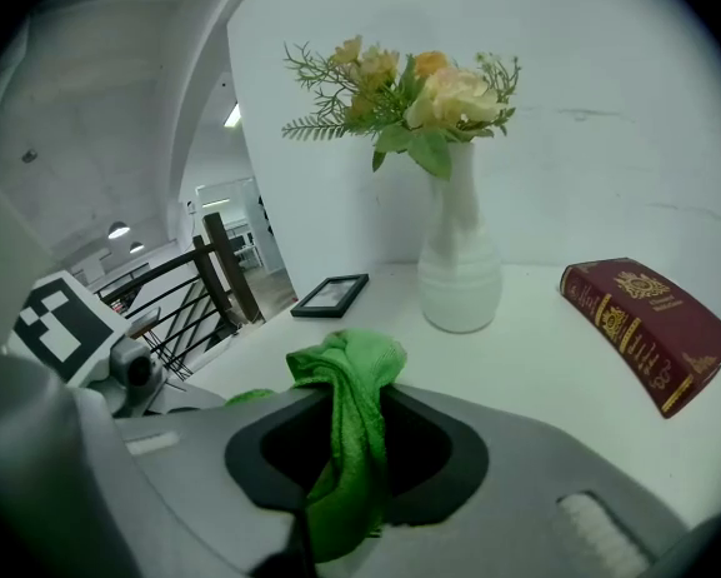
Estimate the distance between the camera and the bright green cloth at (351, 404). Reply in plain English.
The bright green cloth at (351, 404) has a depth from the camera of 8.5 centimeters.
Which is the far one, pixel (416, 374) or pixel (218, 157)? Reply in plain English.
In this photo, of pixel (416, 374) and pixel (218, 157), the more distant one is pixel (218, 157).
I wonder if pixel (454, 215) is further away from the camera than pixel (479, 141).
No.
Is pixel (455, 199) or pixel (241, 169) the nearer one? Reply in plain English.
Comparing how far pixel (455, 199) and pixel (241, 169) are from the camera, the nearer is pixel (455, 199).
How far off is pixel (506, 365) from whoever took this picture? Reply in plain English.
Measured from the camera, pixel (506, 365) is 14.8 centimeters away.
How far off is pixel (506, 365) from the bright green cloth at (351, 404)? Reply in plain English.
The bright green cloth at (351, 404) and pixel (506, 365) sit about 15.9 centimeters from each other.
